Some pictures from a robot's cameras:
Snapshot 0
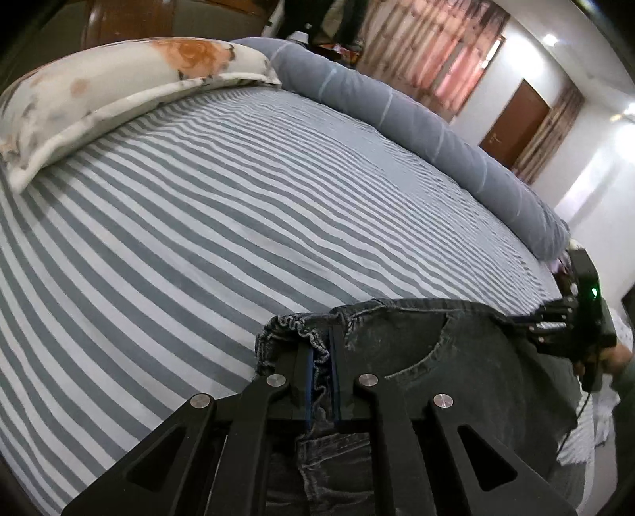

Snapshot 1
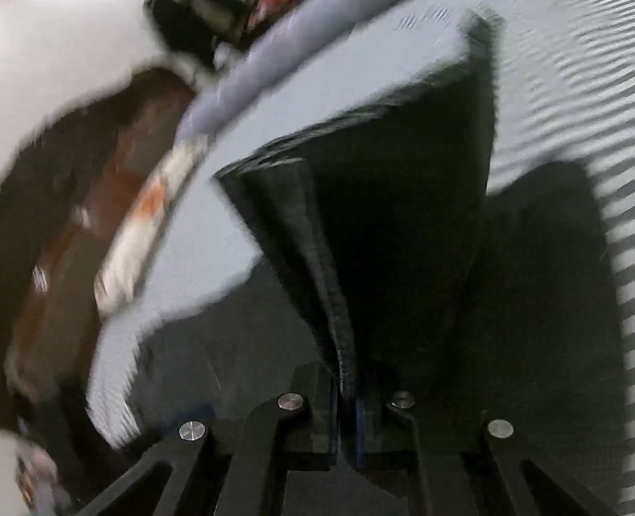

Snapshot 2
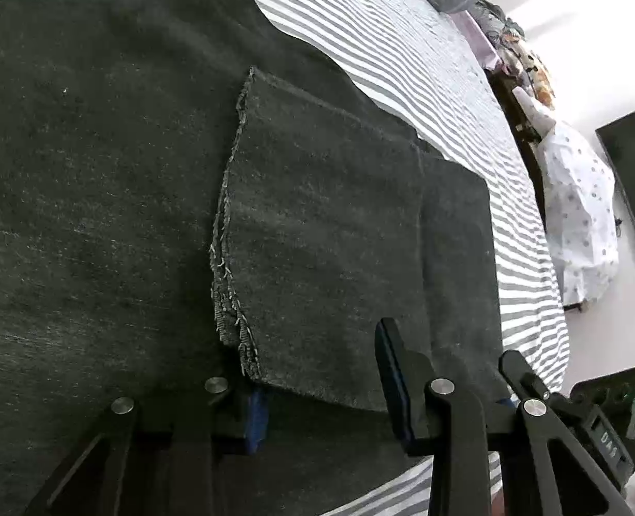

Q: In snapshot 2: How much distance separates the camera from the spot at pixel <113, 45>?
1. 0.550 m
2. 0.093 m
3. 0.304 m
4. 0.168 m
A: 2
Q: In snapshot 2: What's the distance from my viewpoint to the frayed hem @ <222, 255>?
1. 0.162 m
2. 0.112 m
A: 2
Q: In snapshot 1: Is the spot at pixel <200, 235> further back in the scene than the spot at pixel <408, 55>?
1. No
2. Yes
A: 2
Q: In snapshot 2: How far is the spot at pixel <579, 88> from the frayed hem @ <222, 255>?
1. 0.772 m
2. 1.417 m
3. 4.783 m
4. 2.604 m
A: 4
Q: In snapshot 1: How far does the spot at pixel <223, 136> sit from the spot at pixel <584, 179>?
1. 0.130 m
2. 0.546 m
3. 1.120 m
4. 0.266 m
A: 3
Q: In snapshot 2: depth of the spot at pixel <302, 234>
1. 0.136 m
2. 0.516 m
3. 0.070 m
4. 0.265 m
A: 1
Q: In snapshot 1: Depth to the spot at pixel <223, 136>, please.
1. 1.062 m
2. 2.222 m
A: 1
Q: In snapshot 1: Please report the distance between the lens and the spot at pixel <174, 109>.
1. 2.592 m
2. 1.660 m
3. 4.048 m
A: 2
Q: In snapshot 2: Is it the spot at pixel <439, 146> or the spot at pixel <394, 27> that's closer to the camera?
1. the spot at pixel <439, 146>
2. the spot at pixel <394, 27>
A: 1
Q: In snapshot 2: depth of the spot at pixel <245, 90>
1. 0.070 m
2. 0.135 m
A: 2
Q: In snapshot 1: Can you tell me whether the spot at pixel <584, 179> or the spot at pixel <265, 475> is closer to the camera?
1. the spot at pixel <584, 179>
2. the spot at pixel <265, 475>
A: 2
